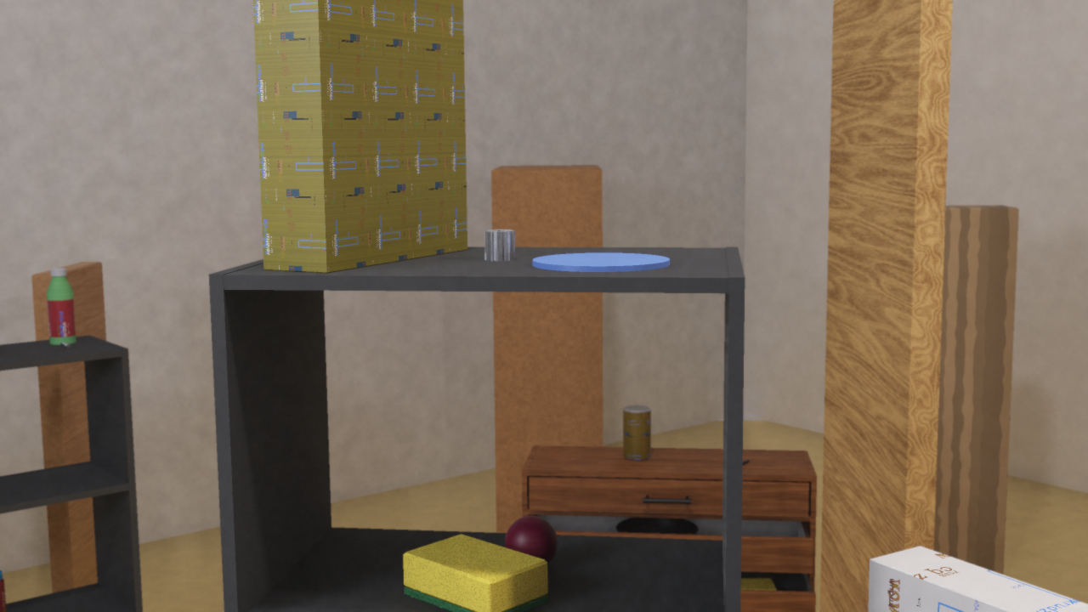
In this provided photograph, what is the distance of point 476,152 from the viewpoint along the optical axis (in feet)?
14.791

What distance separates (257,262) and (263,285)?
0.296ft

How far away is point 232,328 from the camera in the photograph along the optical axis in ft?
2.888

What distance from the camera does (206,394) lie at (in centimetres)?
395.0

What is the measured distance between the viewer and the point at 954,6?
4.543m

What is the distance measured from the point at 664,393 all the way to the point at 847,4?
10.424 ft

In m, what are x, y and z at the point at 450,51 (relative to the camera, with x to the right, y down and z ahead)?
(-0.074, -0.203, 0.994)

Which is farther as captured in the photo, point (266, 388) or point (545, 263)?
point (266, 388)

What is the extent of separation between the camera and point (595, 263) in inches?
34.44

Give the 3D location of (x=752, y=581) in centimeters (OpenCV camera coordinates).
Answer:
(47.6, 62.9, 283.6)

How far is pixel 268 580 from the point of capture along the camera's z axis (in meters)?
0.956

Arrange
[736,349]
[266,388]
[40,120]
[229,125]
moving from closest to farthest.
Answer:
[736,349] < [266,388] < [40,120] < [229,125]

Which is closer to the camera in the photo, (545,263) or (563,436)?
(545,263)

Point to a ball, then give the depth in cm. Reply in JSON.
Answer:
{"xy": [532, 537], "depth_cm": 98.2}

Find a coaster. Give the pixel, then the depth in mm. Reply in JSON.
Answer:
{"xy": [601, 262], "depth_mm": 886}

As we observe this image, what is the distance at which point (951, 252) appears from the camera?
3305 millimetres

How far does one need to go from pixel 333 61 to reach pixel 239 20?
3.223m

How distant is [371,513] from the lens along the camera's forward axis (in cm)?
414.9

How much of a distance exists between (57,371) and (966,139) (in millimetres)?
3256
